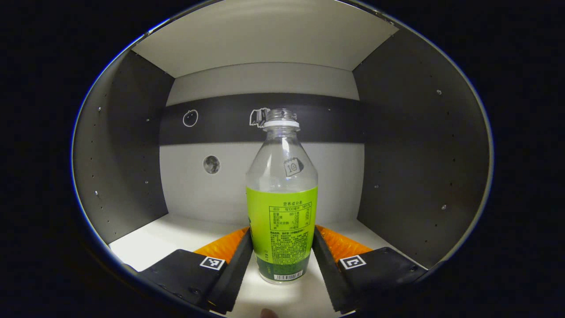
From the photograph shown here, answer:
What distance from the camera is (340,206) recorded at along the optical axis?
0.947 ft

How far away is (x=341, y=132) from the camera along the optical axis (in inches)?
11.10

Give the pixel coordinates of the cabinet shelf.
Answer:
(159, 243)

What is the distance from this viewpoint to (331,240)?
104mm

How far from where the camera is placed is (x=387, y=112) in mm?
188

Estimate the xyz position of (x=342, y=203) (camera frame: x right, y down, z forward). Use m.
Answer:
(0.140, 0.111, 0.289)

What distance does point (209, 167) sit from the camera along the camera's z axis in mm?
273

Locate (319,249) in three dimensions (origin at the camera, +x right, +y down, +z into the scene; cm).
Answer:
(3.3, 8.8, 9.8)

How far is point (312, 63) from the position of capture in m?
0.27

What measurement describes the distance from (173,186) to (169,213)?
0.343 feet

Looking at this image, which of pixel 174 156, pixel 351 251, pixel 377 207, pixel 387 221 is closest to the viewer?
pixel 351 251

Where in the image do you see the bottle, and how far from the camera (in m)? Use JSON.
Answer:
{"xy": [281, 207], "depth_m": 0.098}

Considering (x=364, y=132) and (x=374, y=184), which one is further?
(x=364, y=132)

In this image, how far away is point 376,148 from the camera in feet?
0.77

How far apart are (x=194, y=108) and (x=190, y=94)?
54mm

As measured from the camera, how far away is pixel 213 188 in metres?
0.28

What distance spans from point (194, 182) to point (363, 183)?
385 millimetres

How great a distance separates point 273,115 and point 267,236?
0.384 ft

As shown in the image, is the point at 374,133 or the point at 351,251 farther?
the point at 374,133
